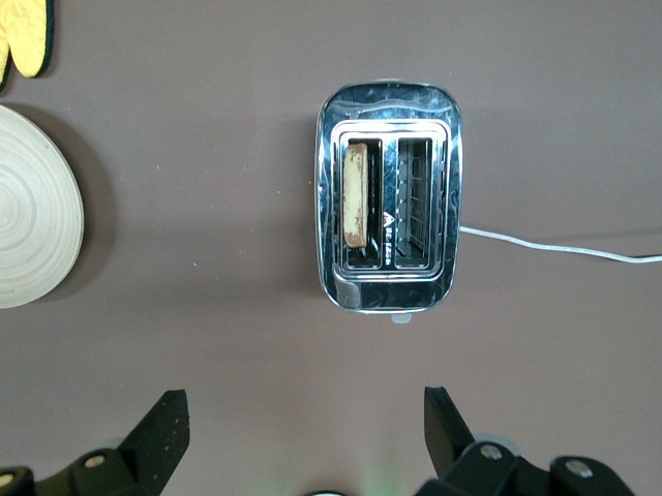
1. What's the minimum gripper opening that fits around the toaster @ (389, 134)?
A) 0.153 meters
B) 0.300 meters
A
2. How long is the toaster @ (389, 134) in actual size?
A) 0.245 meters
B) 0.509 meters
A
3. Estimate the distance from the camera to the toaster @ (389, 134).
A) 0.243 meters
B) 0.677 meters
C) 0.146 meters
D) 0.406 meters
D
